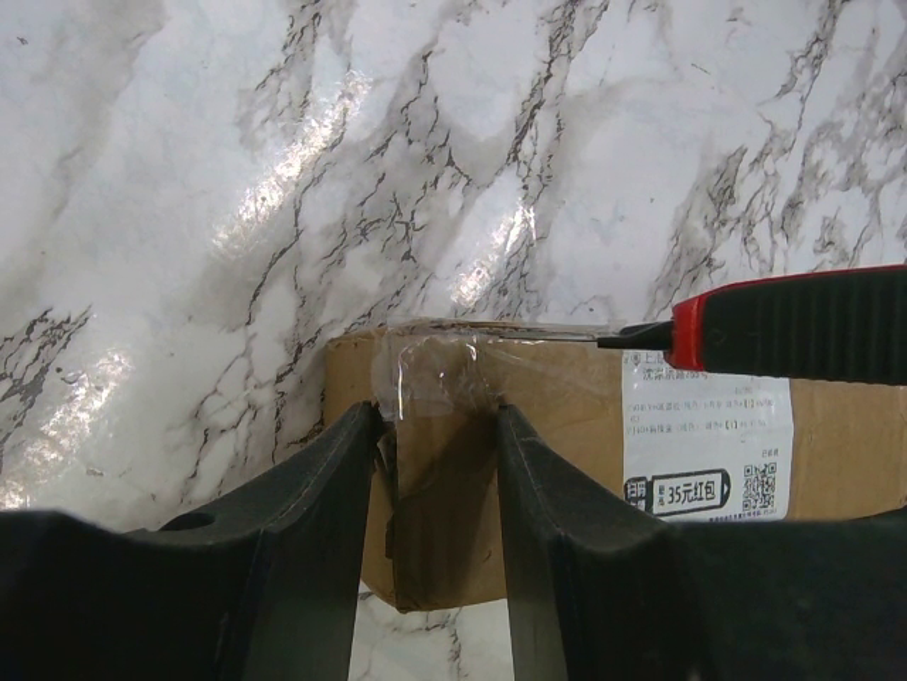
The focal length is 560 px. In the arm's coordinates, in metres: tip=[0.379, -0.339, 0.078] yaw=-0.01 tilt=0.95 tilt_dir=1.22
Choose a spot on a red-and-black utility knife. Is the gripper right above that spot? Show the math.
Red-and-black utility knife: pixel (829, 325)
Spot straight below the gripper: (433, 417)
Gap right in the image ≈ 0.028 m
Gap up in the image ≈ 0.022 m
Image right, in the arm's axes = (cos(yaw), sin(yaw)) = (cos(-0.01), sin(-0.01)) = (1.000, -0.010)
Image up, in the arm's axes = (-sin(yaw), cos(yaw)) = (0.010, 1.000)
Move = gap right × image right + gap up × image up = 0.028 × (1.000, -0.010) + 0.022 × (0.010, 1.000) = (0.028, 0.022) m
Goal = tip + move = (0.379, -0.339) + (0.028, 0.022) = (0.407, -0.317) m
Length of the move = √(0.028² + 0.022²) = 0.036 m
Lined up (within 0.02 m)? 0.036 ≥ 0.02, so no
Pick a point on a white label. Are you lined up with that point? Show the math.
White label: pixel (706, 436)
Spot straight below the gripper: (433, 417)
Gap right in the image ≈ 0.091 m
Gap up in the image ≈ -0.010 m
Image right, in the arm's axes = (cos(yaw), sin(yaw)) = (cos(-0.01), sin(-0.01)) = (1.000, -0.010)
Image up, in the arm's axes = (-sin(yaw), cos(yaw)) = (0.010, 1.000)
Move = gap right × image right + gap up × image up = 0.091 × (1.000, -0.010) + (-0.010) × (0.010, 1.000) = (0.091, -0.011) m
Goal = tip + move = (0.379, -0.339) + (0.091, -0.011) = (0.470, -0.350) m
Length of the move = √(0.091² + (-0.011)²) = 0.092 m
Lined up (within 0.02 m)? 0.092 ≥ 0.02, so no
